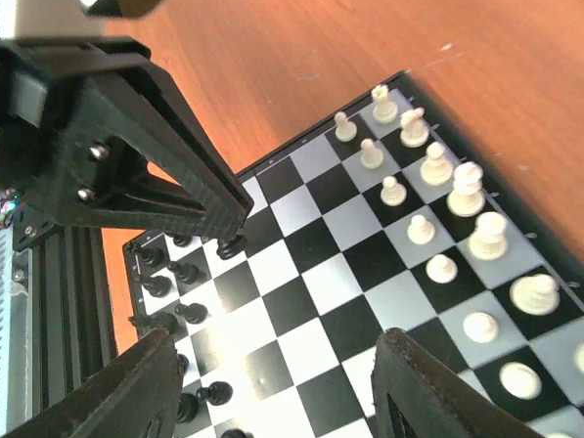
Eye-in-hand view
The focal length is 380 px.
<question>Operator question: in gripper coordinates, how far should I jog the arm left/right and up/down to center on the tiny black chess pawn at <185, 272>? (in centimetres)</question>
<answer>left: 7.1 cm; down: 9.8 cm</answer>
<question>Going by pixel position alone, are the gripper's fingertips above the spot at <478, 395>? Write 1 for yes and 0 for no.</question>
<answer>1</answer>
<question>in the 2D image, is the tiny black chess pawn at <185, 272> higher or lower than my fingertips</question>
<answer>higher</answer>
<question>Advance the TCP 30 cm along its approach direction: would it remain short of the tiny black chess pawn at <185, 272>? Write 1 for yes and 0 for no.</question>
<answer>0</answer>
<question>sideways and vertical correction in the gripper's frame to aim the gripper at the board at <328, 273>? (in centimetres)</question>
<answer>right: 3.4 cm; down: 7.5 cm</answer>
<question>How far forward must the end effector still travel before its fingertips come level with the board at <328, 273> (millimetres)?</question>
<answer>approx. 143 mm</answer>
